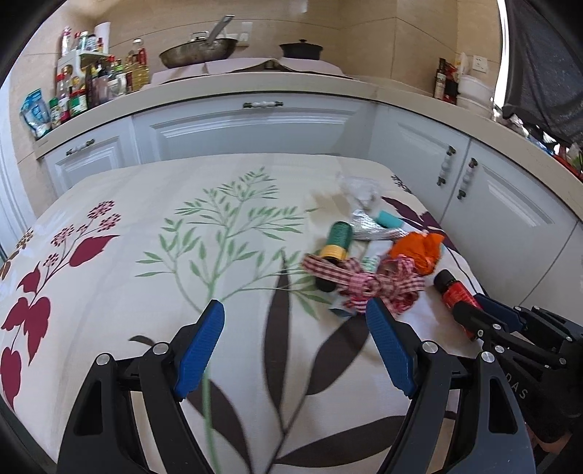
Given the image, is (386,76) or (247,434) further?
(386,76)

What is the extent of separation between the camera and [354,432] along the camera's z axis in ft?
0.303

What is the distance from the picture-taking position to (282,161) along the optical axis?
380 mm

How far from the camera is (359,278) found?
147mm

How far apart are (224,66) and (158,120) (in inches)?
10.13

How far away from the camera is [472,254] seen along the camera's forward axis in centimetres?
45.7

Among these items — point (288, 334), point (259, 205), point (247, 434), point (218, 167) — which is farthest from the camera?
point (218, 167)

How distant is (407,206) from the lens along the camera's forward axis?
0.286m

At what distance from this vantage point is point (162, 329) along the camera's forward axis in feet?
0.444

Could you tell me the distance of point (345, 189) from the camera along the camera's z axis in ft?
0.811

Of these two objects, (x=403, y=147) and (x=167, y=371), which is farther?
(x=403, y=147)

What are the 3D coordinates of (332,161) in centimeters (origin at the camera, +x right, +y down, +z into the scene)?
(7.2, -15.6, 39.5)

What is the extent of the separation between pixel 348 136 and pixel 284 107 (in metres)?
0.265

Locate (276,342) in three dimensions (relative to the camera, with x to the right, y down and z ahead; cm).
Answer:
(-1.2, 6.5, 13.9)

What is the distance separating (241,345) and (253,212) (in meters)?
0.156

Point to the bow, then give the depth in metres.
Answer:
[368,284], 0.144 metres

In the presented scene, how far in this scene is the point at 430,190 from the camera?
56.1 cm

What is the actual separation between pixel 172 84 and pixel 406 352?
68.7 cm
